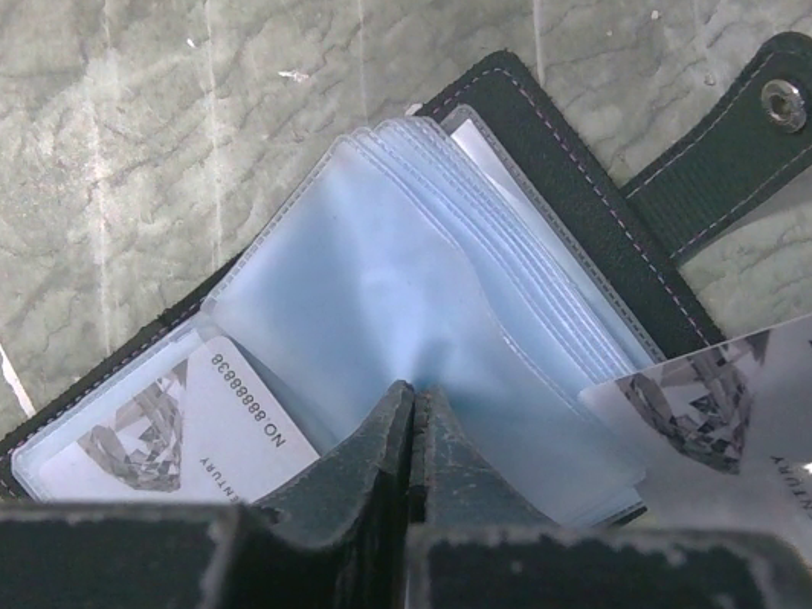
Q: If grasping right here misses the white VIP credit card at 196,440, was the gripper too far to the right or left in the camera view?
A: right
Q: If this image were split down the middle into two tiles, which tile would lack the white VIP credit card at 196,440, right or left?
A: right
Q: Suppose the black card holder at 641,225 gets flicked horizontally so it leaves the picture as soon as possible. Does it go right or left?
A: right
